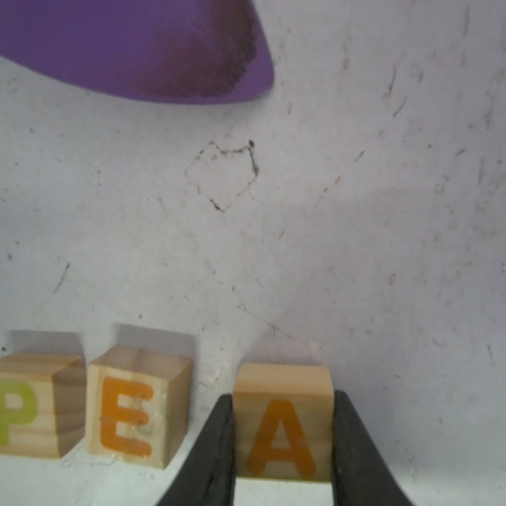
I'm curious, is the block at x=281, y=437 narrower than 6.3 cm? Write 1 for yes and 0 for no.
1
With the block at x=281, y=437 as the reference, is the trowel to its left or right in the image?
Left
Down or up in the picture: which way must the block at x=281, y=437 go to end up at the trowel?
Up
